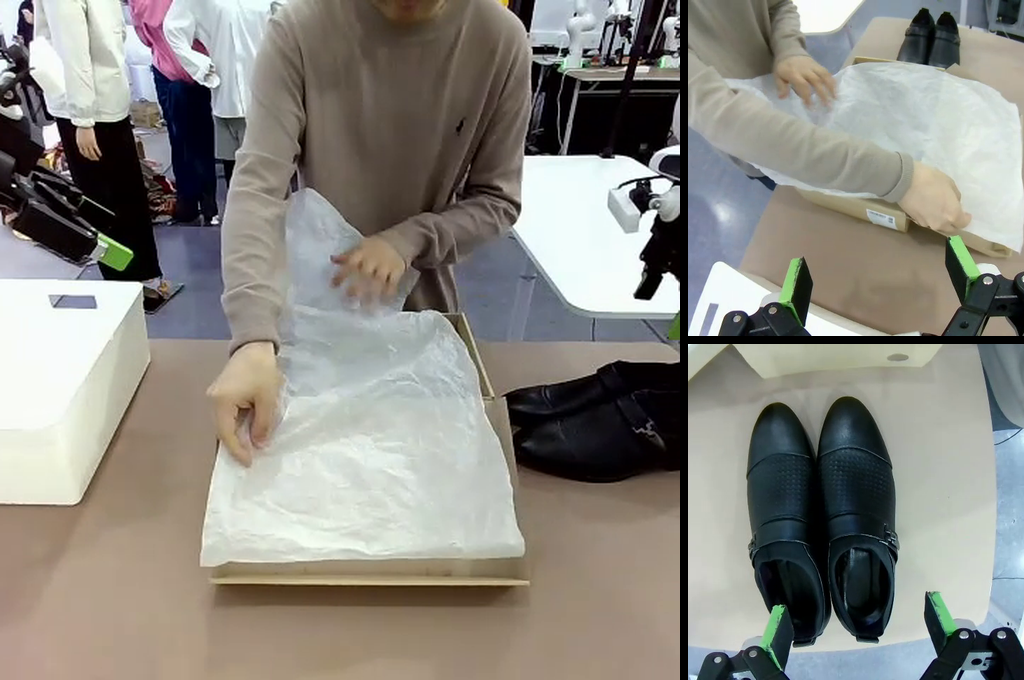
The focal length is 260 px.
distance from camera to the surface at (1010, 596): 118.1 cm.
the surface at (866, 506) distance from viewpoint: 24.2 cm.
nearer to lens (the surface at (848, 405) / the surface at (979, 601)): The surface at (848, 405).
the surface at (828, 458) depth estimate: 25.6 cm.
